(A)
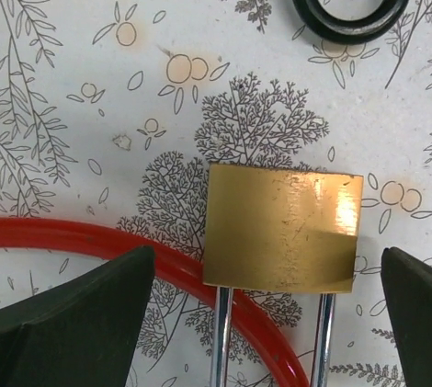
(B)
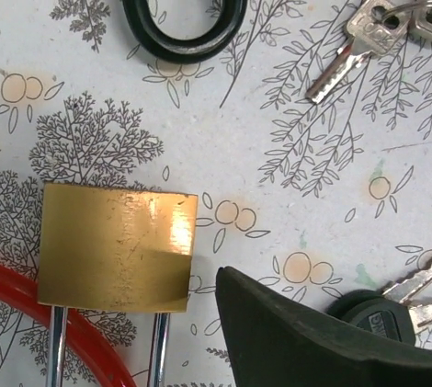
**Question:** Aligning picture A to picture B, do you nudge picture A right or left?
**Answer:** left

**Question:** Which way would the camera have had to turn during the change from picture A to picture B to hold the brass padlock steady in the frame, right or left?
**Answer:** left

